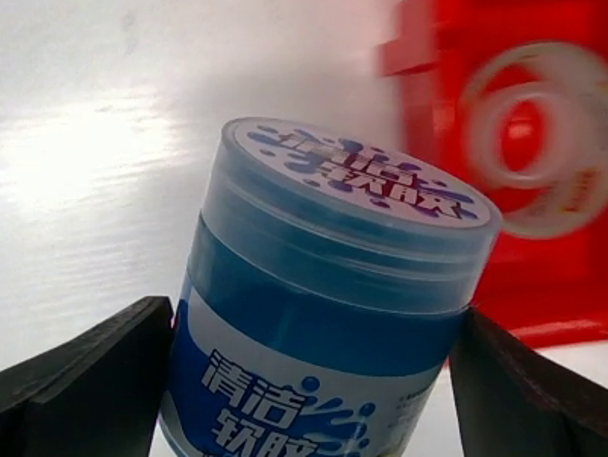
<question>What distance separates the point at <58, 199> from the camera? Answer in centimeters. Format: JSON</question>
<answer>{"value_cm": 27.0}</answer>
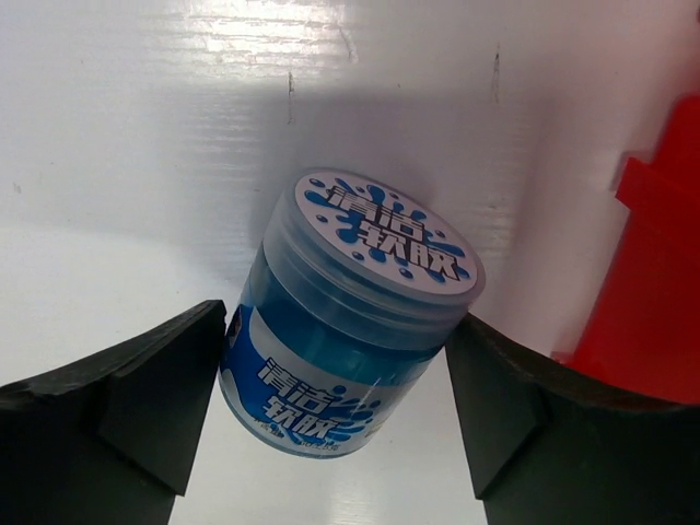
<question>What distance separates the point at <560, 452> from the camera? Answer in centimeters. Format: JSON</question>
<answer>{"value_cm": 6.7}</answer>
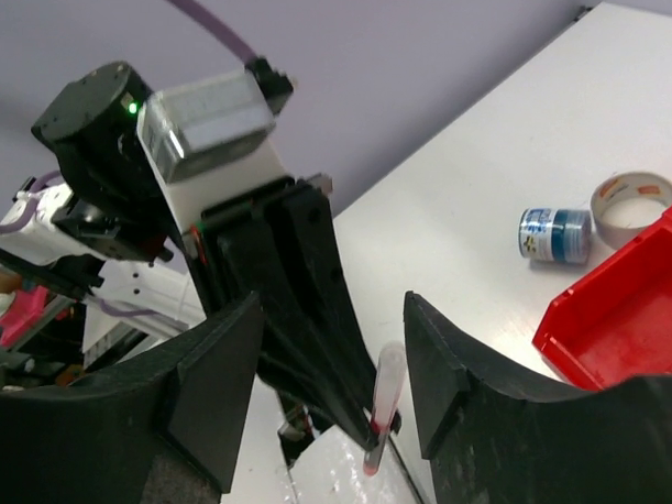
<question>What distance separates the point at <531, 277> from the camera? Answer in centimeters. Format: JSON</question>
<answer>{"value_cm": 54.7}</answer>
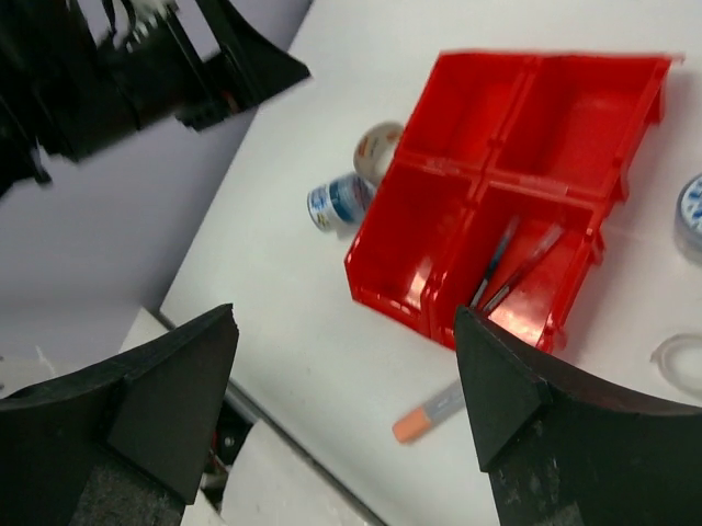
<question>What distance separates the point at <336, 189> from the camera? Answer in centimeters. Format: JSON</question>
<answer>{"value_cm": 56.9}</answer>
